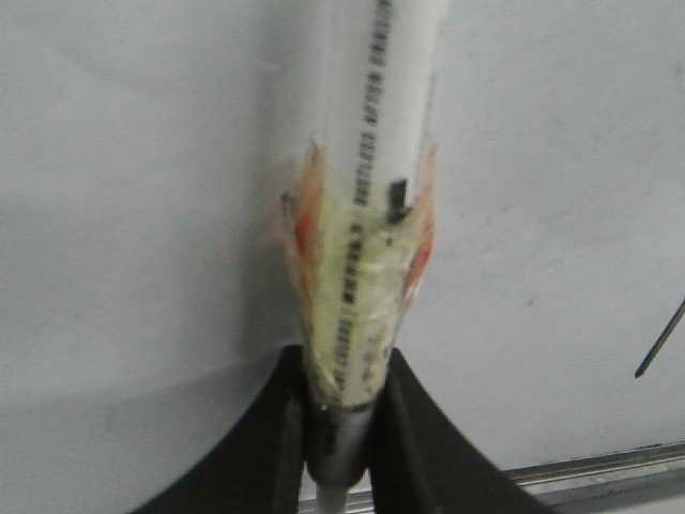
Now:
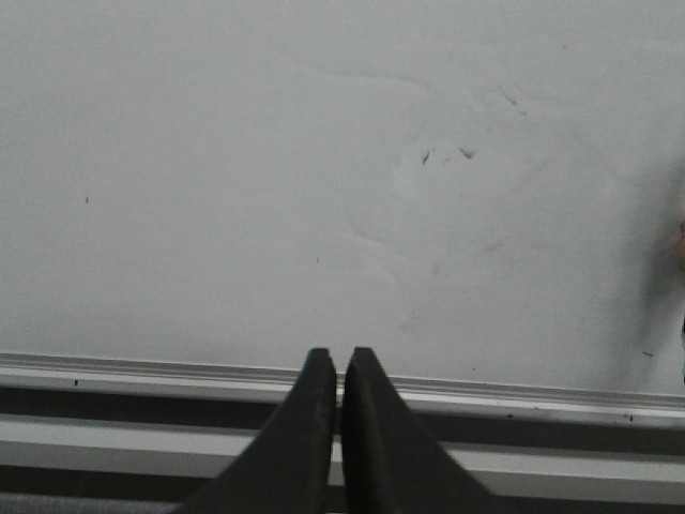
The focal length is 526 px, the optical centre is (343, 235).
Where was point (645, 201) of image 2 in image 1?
[164, 135]
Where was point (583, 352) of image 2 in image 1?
[124, 470]
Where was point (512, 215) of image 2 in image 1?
out of view
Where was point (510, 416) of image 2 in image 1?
out of view
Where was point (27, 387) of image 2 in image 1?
out of view
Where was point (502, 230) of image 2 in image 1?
out of view
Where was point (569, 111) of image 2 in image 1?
out of view
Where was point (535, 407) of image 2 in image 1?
out of view
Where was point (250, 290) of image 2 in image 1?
out of view
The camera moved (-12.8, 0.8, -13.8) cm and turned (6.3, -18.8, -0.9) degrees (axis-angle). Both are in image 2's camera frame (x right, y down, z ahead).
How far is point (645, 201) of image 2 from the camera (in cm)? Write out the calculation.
In image 1: (164, 135)
Lens distortion: small
With the camera's turn undone = (164, 135) rotated by (-6.3, 18.8, 0.9) degrees = (345, 197)
Parallax in x = 345 − 645 = -300 px
Pixels from centre = 345 − 343 = 2 px
Depth = (focal length × move right − pixels from centre × move ahead) / parallax = (526 × (-12.8) − 2 × (-13.8)) / (-300) = (-6732.8 − (-27.6)) / (-300) = -6705.2 / (-300) = 22.4 cm
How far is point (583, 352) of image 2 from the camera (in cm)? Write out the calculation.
In image 1: (124, 470)
Lens distortion: small
With the camera's turn undone = (124, 470) rotated by (-6.3, 18.8, 0.9) degrees = (298, 519)
Parallax in x = 298 − 583 = -285 px
Pixels from centre = 298 − 343 = -45 px
Depth = (focal length × move right − pixels from centre × move ahead) / parallax = (526 × (-12.8) − (-45) × (-13.8)) / (-285) = (-6732.8 − 621) / (-285) = -7353.8 / (-285) = 25.8 cm
